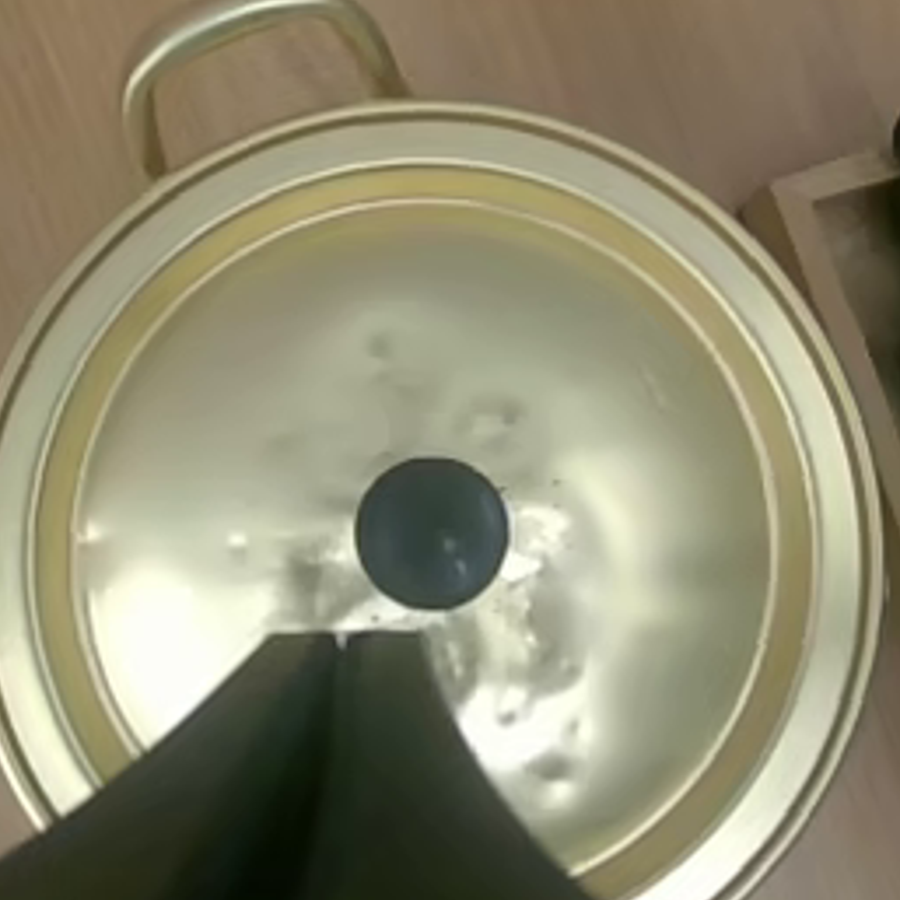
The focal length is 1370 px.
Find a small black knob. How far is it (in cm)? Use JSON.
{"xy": [428, 520], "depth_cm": 23.0}
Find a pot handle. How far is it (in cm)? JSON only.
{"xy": [250, 5], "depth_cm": 25.0}
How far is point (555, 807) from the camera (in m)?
0.251
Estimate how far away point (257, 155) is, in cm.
26.4
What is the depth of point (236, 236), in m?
0.265
